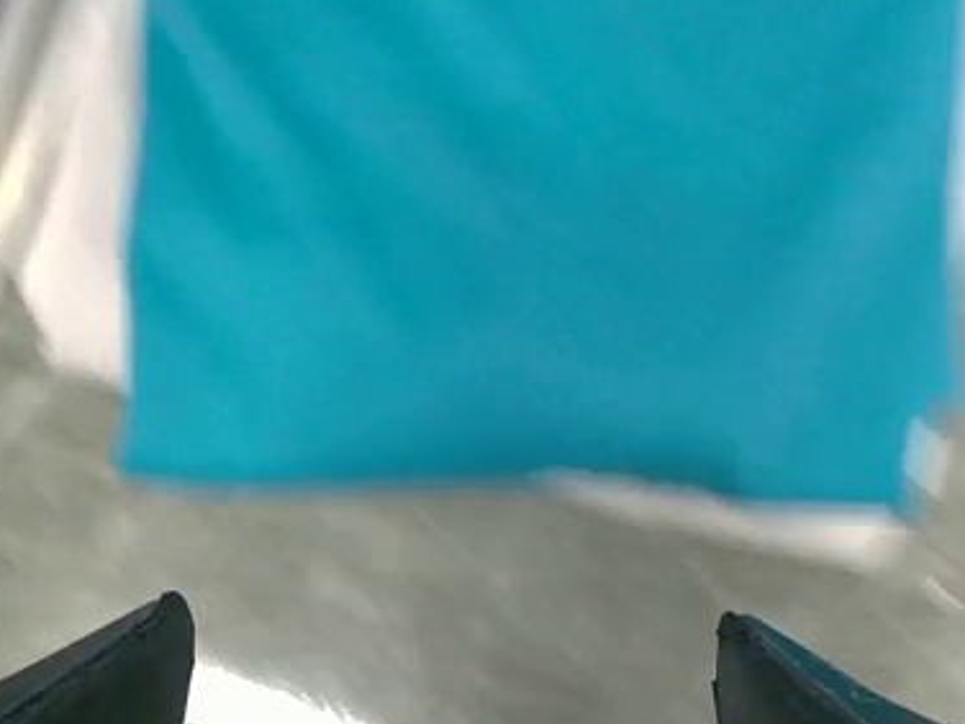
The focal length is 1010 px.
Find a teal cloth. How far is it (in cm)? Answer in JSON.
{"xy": [527, 183], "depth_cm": 26.7}
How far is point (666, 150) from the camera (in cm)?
27.1
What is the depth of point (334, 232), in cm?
26.2
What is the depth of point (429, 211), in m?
0.264
